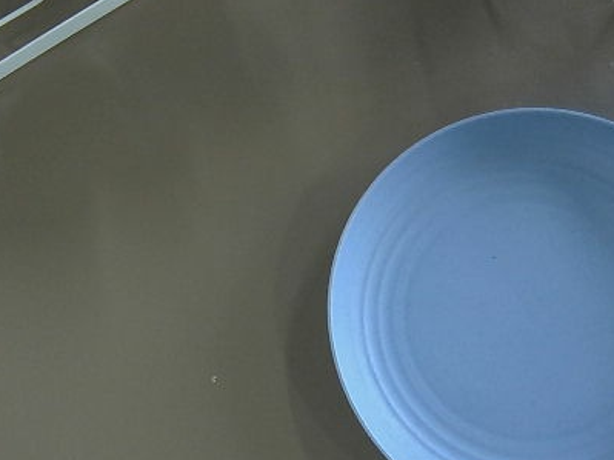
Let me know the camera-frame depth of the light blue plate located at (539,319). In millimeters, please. 410 mm
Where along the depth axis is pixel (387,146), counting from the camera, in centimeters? 43.2 cm
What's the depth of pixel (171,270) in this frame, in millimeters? 408 mm
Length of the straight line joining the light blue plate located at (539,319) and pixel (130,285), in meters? 0.231 m
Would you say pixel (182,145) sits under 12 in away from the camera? no
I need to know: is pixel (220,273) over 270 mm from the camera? yes
